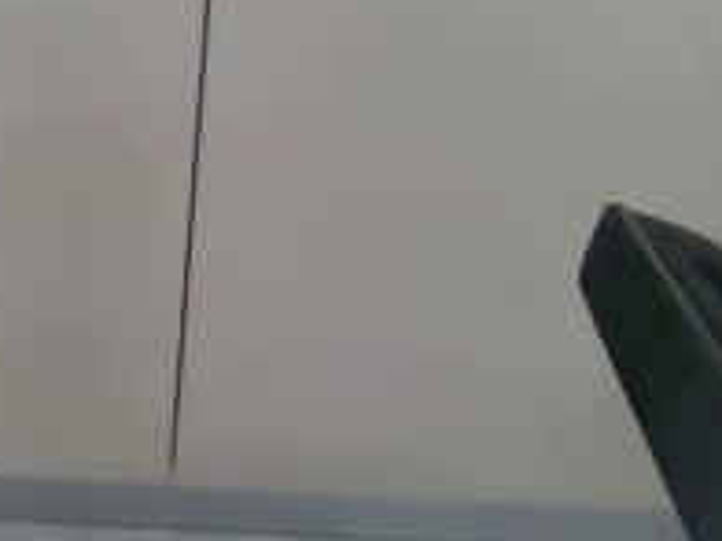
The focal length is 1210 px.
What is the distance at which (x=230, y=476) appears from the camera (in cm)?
79.4

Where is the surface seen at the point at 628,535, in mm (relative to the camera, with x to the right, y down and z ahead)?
(188, 195, 947)

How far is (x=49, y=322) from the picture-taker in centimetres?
67.8

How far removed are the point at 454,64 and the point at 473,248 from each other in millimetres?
120

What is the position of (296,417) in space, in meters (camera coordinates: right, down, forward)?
(-0.043, 0.092, 0.762)

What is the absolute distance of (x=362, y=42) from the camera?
584mm

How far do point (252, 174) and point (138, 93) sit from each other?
0.077m

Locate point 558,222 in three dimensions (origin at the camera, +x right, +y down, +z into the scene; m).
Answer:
(0.098, -0.025, 0.677)

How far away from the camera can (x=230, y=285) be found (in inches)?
26.72

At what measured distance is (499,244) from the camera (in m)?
0.683

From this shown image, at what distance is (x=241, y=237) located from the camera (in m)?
0.654

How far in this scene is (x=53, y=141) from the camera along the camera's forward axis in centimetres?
59.5

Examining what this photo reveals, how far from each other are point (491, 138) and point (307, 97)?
0.097m

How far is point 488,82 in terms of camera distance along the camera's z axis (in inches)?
24.06

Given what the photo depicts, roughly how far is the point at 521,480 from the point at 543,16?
0.347 meters

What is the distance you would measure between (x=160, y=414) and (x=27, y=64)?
266 mm

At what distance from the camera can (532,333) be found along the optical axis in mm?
733
